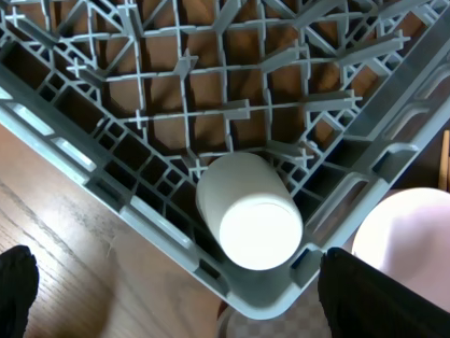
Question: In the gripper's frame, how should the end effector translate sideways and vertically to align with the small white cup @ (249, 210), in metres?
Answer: Go 0.050 m right and 0.068 m down.

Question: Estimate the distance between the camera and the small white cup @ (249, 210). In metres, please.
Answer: Approximately 0.231 m.

